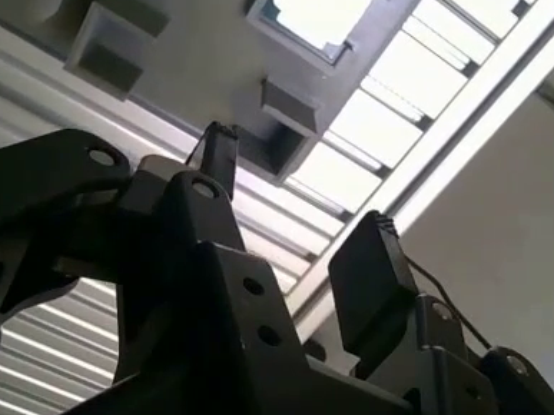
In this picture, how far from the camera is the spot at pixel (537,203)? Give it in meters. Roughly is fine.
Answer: 1.35
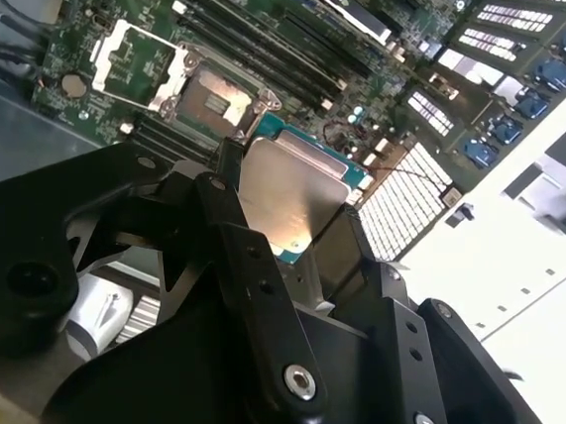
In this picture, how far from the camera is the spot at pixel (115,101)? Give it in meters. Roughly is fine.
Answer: 0.35
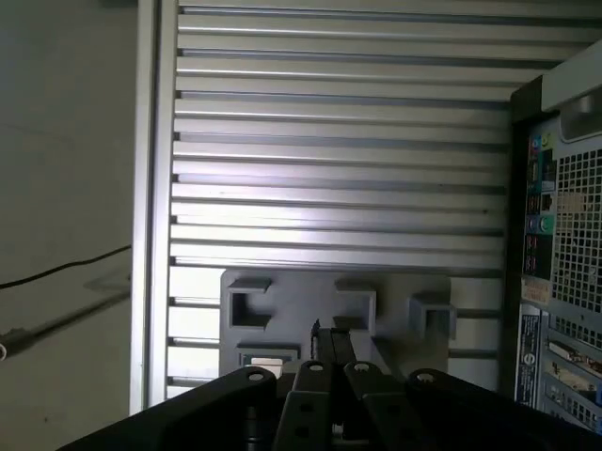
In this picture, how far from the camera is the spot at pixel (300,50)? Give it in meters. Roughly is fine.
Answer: 0.35
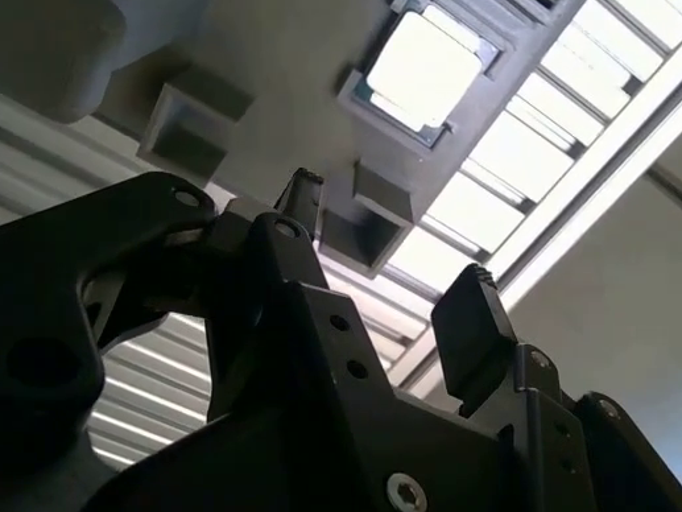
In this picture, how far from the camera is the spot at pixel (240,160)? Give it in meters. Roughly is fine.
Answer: 0.28
